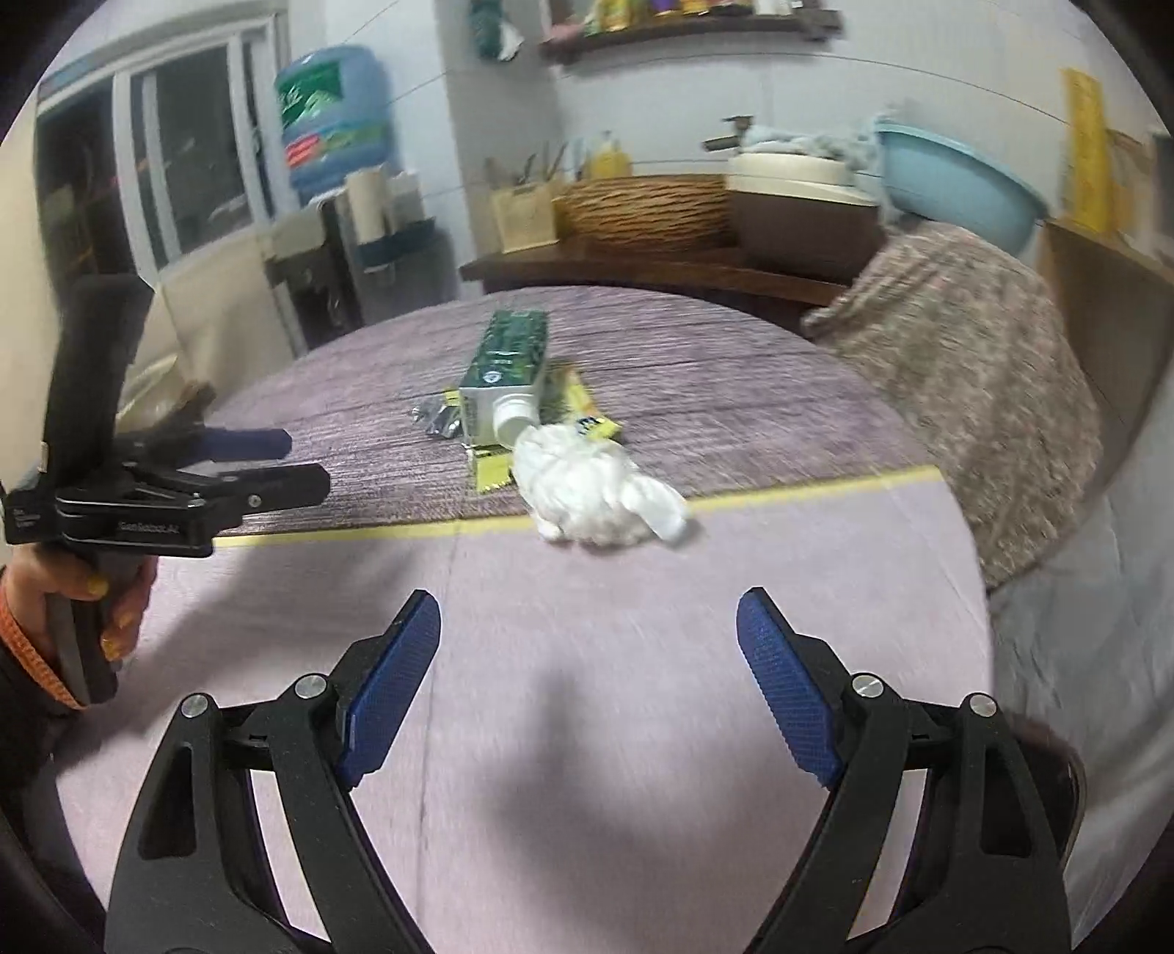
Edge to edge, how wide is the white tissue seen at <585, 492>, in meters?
Best guess: 0.050 meters.
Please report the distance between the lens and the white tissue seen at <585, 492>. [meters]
The white tissue seen at <585, 492> sits about 0.204 meters away.
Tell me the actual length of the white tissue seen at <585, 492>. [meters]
Around 0.083 meters, longest side.
